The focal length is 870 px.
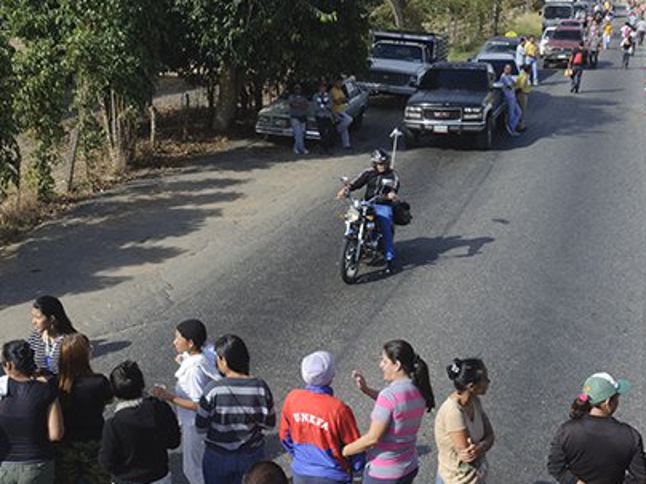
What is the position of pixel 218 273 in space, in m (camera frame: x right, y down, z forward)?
(-1.43, 0.44, 11.86)

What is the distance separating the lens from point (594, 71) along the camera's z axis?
36.4m

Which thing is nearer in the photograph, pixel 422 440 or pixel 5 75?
pixel 422 440

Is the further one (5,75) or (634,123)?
(634,123)

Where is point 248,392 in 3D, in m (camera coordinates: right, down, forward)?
(-0.45, 0.92, 5.30)

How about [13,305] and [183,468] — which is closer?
[183,468]

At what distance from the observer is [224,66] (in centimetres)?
2122

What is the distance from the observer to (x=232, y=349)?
17.6ft

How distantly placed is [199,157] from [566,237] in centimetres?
893

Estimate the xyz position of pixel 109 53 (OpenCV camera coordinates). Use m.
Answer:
(-4.02, -3.56, 16.26)

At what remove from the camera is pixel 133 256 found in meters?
12.6

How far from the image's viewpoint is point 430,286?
1154 cm

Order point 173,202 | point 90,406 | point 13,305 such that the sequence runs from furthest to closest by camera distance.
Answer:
point 173,202 → point 13,305 → point 90,406

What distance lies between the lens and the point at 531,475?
22.8 feet

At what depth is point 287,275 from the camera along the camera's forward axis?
11.8 metres

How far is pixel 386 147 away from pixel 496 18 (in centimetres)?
3462

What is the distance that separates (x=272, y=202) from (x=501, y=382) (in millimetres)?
7974

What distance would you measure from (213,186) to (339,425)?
485 inches

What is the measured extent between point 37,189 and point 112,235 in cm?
243

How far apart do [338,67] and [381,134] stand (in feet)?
8.14

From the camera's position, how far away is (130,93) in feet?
56.0

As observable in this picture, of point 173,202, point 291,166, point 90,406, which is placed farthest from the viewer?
point 291,166

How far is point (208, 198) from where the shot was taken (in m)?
16.1
